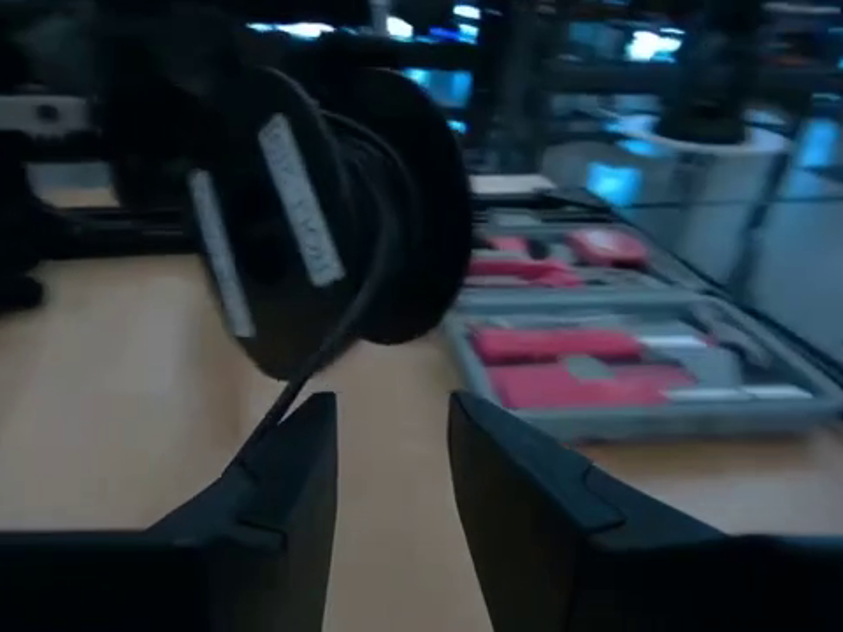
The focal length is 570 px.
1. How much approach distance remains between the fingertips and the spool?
1.6 centimetres
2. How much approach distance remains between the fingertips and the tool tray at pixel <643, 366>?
21.8 centimetres
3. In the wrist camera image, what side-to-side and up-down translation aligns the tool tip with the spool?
Left: 1.3 centimetres and up: 4.1 centimetres
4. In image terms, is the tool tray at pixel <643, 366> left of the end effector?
No
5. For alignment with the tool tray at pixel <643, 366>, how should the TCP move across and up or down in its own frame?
Right: 17.4 centimetres and down: 9.3 centimetres
